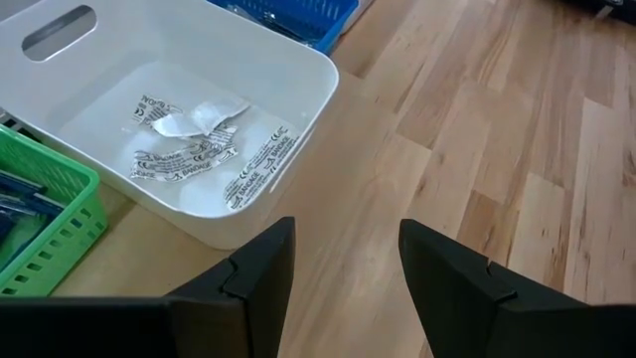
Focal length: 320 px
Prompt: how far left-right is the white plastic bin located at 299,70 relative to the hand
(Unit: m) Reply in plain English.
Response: I need to move sideways to line up with the white plastic bin located at 299,70, and the move is 0.026 m left.

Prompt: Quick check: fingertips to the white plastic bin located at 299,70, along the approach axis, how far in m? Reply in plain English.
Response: Along the gripper's pointing direction, the white plastic bin located at 299,70 lies ahead of the fingertips by 0.149 m.

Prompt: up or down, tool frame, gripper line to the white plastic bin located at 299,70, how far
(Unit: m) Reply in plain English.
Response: In tool coordinates, the vertical delta from the gripper's pointing axis to the white plastic bin located at 299,70 is 0.052 m up.

